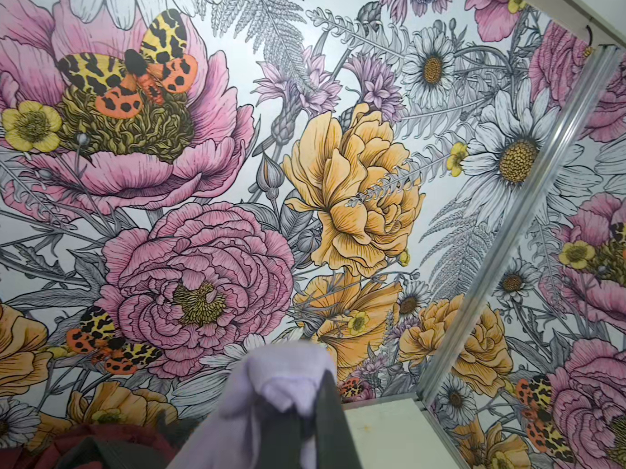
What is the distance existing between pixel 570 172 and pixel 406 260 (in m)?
0.411

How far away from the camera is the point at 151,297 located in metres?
0.525

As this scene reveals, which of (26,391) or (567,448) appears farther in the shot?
(567,448)

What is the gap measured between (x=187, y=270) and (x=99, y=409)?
313mm

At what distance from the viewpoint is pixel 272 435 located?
2.80 inches

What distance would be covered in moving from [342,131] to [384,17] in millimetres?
174

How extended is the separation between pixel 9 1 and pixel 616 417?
1.107 meters

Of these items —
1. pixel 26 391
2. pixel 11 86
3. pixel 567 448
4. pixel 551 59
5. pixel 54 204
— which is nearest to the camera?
pixel 11 86

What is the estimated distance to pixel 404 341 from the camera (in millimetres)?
856

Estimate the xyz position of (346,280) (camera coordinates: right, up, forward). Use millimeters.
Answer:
(73, -93, 679)

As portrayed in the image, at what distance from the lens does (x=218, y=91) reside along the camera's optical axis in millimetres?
427

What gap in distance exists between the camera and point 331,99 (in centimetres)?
49.2

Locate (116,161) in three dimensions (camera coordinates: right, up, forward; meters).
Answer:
(-0.275, 0.095, 0.417)

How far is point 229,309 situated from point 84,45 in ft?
1.434

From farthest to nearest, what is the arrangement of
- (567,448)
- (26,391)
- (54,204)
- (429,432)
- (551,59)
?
1. (429,432)
2. (567,448)
3. (551,59)
4. (26,391)
5. (54,204)

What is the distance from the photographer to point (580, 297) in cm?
66.7

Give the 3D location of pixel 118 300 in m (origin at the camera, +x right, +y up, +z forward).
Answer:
(-0.321, -0.101, 0.505)

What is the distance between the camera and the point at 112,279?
48.7cm

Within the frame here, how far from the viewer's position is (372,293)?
0.725 meters

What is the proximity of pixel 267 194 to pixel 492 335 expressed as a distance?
0.705 metres

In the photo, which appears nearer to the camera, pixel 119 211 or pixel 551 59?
pixel 119 211

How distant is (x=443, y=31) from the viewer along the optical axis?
51.2 cm

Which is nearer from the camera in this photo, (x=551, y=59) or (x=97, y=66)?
(x=97, y=66)
